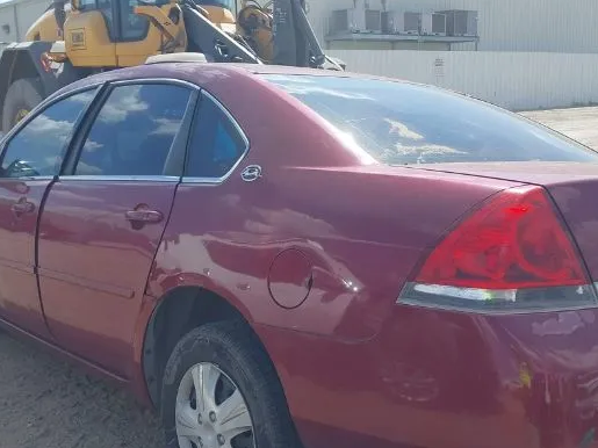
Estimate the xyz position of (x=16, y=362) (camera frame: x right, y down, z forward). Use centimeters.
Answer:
(-157, 77, 451)

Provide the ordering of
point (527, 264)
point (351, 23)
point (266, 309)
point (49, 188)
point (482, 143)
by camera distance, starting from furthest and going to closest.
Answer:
point (351, 23) → point (49, 188) → point (482, 143) → point (266, 309) → point (527, 264)

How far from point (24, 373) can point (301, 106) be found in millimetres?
2422

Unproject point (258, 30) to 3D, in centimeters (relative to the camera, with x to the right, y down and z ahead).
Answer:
(-53, -254, 1073)

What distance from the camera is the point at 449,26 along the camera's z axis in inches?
1522

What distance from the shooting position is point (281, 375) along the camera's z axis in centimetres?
246

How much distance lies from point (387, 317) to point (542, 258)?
44 centimetres

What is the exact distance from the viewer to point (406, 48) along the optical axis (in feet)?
128

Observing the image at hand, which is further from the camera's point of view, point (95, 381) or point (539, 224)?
point (95, 381)

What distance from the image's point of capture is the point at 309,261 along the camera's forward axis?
2.38m

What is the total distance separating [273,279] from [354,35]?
34.4m

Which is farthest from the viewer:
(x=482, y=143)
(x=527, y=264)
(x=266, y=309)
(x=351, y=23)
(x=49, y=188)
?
(x=351, y=23)

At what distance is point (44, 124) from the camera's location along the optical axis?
4211mm

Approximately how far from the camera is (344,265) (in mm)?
2285

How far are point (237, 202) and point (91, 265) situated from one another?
3.05 feet

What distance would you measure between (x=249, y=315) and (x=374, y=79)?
4.88 feet

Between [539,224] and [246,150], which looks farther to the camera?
[246,150]

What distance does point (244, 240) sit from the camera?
2.60 m

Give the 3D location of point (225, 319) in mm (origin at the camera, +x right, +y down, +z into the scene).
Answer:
(-256, 336, 2818)

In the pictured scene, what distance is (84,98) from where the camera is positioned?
3925 millimetres

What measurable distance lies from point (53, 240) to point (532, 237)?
7.47 feet

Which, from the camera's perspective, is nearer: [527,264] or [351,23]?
[527,264]

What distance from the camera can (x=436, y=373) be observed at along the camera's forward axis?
2088 mm
